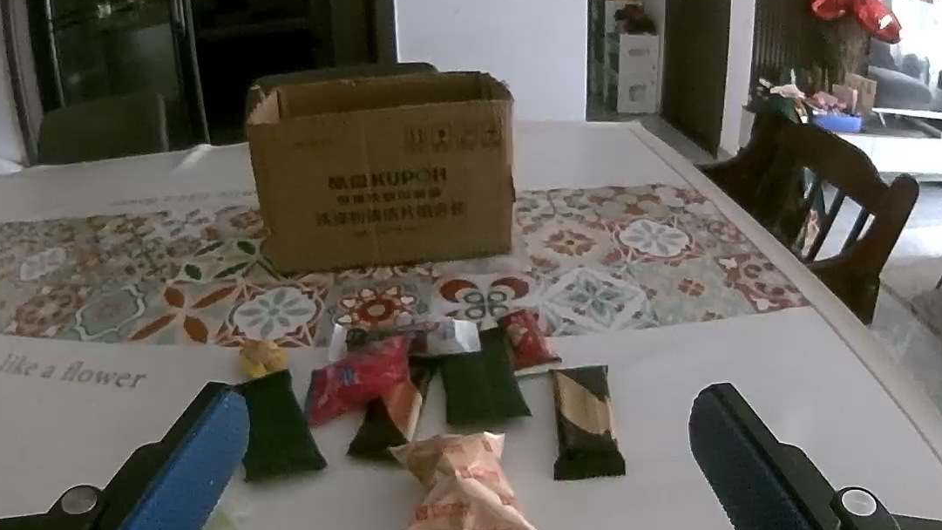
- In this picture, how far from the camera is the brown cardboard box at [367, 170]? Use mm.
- Roughly 453 millimeters from the viewpoint.
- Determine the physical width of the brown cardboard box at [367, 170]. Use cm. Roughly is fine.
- About 23 centimeters, judging by the image.
